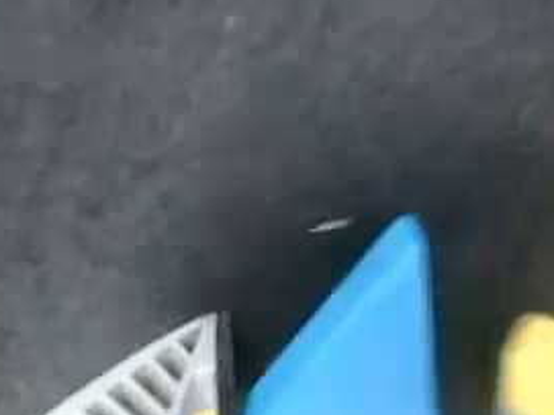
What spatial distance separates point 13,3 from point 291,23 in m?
0.031

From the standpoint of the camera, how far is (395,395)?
117 mm

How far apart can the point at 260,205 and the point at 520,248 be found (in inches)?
1.27

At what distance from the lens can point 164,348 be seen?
115 mm

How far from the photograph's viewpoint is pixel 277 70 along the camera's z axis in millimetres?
104

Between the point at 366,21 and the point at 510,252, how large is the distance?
34 mm

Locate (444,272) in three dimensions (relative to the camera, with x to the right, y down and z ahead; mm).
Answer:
(21, 8, 116)

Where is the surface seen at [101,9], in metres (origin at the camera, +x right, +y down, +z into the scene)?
(-0.019, -0.022, 0.102)

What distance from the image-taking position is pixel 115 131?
108mm

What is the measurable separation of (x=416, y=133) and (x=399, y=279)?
17 mm

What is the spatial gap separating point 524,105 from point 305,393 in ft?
0.145

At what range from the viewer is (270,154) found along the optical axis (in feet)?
0.358

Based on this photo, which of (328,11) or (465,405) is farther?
(465,405)

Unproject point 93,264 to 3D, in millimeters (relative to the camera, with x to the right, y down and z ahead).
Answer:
(-23, 7, 116)

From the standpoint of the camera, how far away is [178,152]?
109 millimetres

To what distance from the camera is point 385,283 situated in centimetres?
11.0

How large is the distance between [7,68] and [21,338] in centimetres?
3.6

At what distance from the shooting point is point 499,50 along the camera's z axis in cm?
10.3

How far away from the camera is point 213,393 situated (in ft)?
0.374
